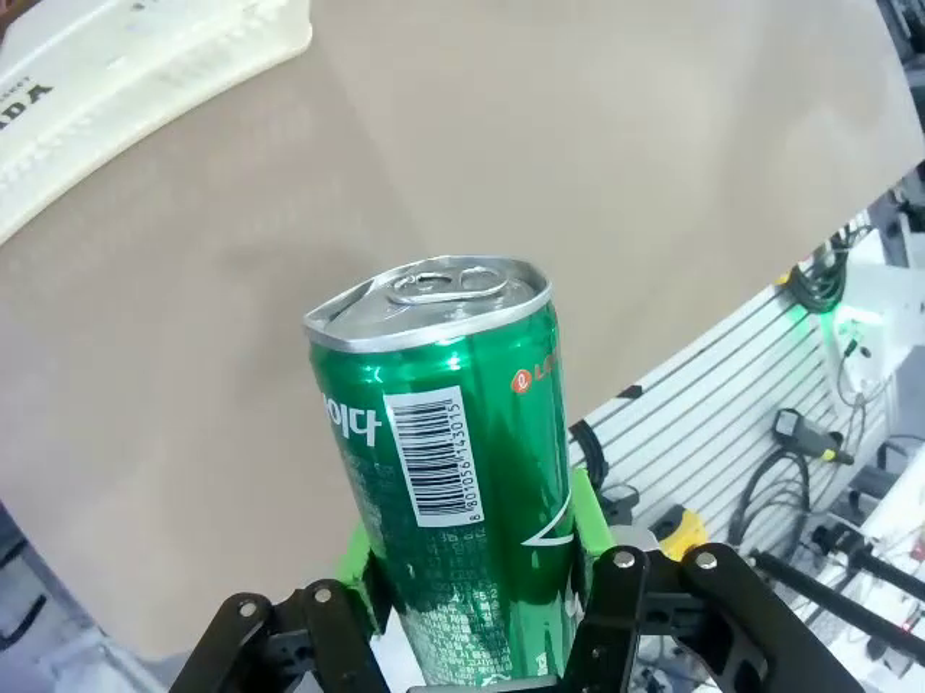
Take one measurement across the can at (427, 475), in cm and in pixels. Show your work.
True span ≈ 4.6 cm
Opposite edges: (353, 487), (566, 454)
Apparent span = √((566 − 353)² + (487 − 454)²) = 216 px
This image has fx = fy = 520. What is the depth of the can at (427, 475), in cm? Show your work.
Distance = focal length × true span ÷ apparent span = 520 × 4.6 ÷ 216 = 11.1 cm
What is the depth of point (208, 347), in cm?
32.1
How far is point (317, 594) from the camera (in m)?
0.10
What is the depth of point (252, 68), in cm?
29.8
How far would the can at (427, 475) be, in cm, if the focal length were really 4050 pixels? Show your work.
Distance = focal length × true span ÷ apparent span = 4050 × 4.6 ÷ 216 = 86.2 cm
